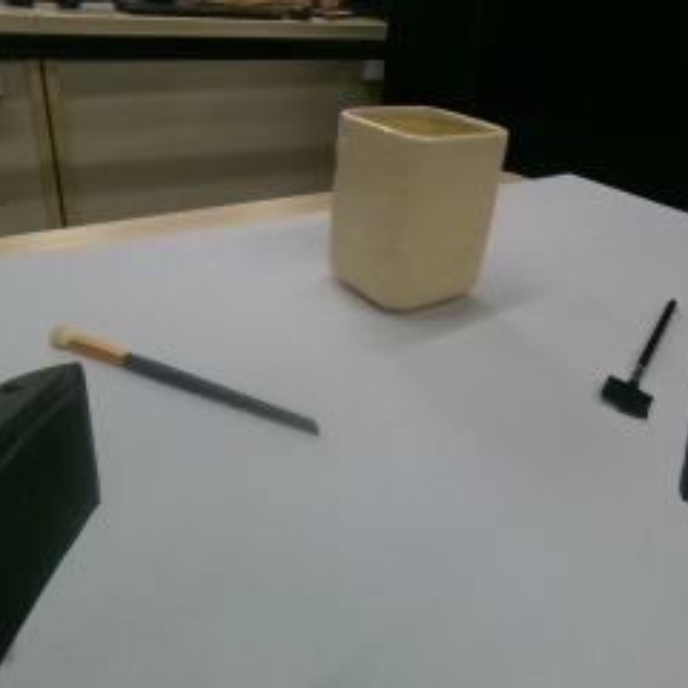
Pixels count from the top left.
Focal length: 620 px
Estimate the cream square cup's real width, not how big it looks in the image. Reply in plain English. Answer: The cream square cup is approximately 0.100 m in width.
